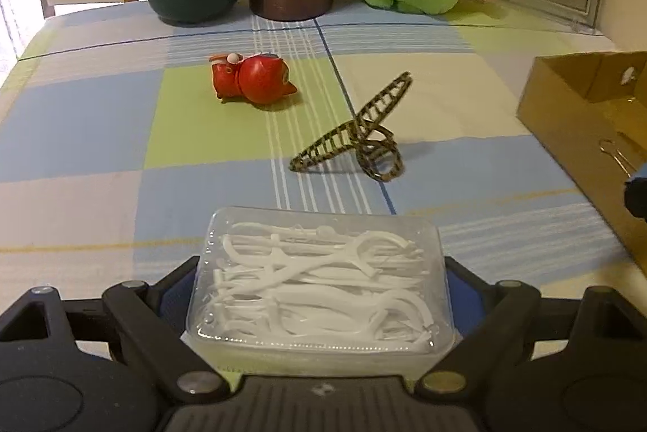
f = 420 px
Turn this picture through a full turn: is the cardboard box at (581, 101) then on the right or left of it?
A: right
B: left
A
To drag the cardboard box at (581, 101) away from the centre of the photo, which way should it be pulled, right or left?
A: left
B: right
B
